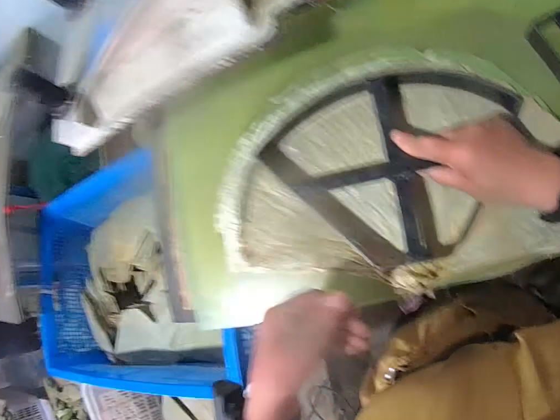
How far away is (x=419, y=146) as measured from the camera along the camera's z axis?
293mm

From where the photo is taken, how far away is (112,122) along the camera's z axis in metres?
0.414

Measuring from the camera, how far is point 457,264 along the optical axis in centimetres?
31.3

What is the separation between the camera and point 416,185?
33.5cm

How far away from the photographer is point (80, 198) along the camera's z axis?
1.056 metres

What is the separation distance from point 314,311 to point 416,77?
28.6cm

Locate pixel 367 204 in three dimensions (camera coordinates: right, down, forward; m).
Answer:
(0.094, -0.005, 0.355)

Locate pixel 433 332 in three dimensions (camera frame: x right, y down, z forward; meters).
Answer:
(0.186, 0.152, 0.364)

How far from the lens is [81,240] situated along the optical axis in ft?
3.653

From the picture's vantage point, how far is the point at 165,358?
0.877 meters

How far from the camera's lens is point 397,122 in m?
0.353

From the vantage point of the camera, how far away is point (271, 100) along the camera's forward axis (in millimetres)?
421

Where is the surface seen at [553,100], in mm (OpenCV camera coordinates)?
(325, -131, 288)

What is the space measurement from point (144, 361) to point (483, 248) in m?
0.970
